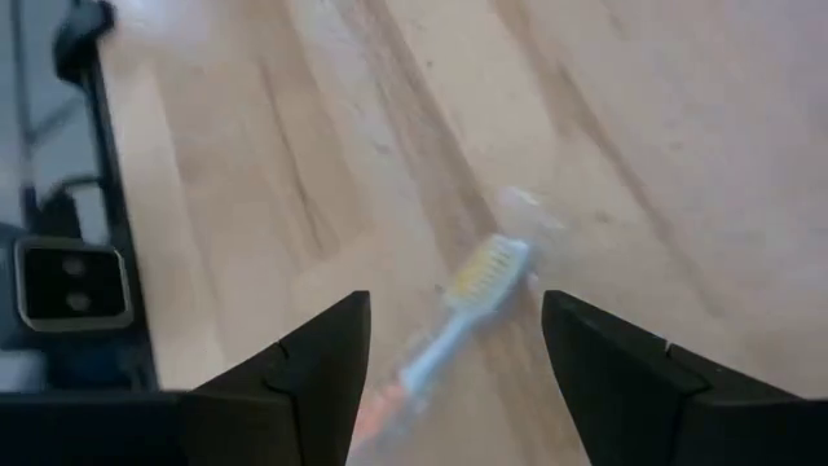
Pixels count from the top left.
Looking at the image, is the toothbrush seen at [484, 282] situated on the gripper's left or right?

right

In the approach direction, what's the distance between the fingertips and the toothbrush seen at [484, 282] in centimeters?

about 4.1 cm

